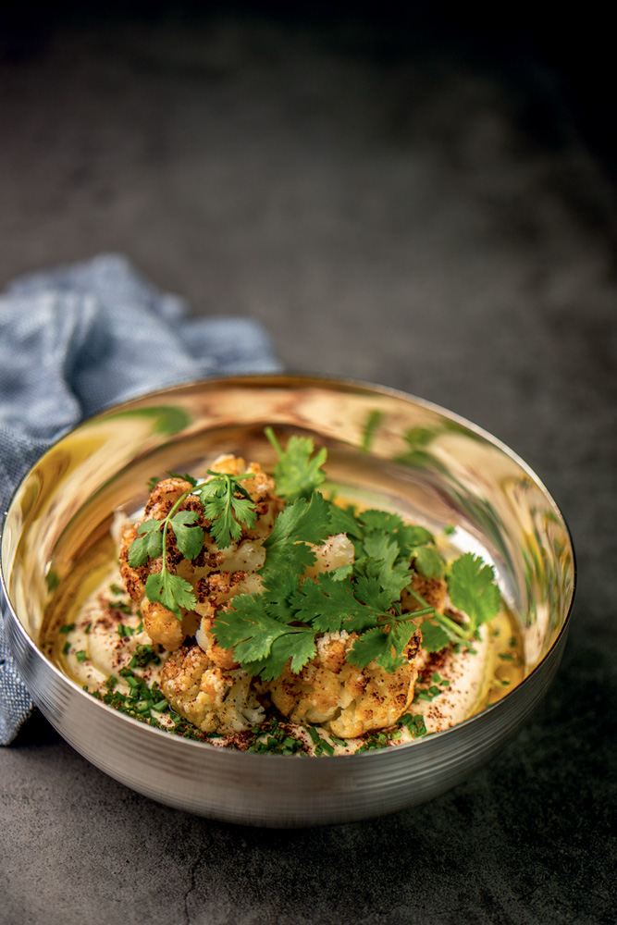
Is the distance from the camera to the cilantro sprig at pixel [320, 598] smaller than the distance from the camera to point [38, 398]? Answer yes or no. Yes.
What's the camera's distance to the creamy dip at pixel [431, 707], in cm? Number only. 40.9
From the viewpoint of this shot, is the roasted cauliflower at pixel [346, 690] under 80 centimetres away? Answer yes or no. Yes.
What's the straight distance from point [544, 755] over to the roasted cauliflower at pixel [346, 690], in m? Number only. 0.087
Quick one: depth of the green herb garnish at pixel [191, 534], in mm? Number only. 389
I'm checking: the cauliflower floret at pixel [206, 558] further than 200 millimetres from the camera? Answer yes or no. Yes.
